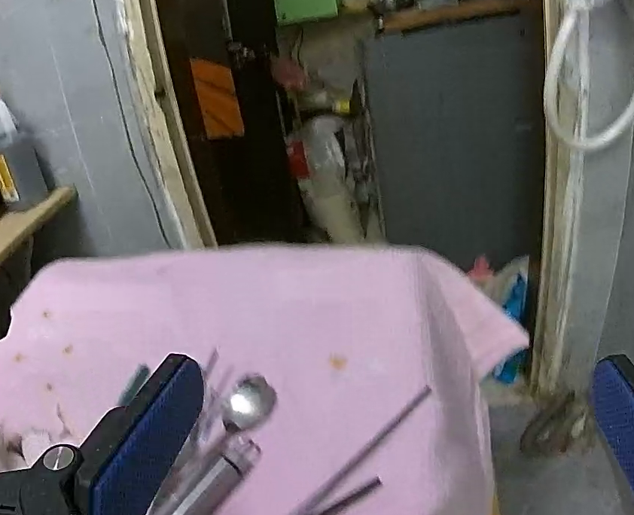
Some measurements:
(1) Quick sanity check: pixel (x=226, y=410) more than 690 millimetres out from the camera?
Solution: No.
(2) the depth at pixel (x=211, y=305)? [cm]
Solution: The camera is 42.3 centimetres from pixel (x=211, y=305).
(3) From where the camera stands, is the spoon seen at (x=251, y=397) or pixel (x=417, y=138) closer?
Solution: I'd say the spoon seen at (x=251, y=397).
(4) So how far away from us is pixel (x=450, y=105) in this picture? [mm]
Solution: I'd estimate 1024 millimetres.
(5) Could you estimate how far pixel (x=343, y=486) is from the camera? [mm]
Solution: 251 millimetres.
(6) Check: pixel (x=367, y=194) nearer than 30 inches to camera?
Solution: No.
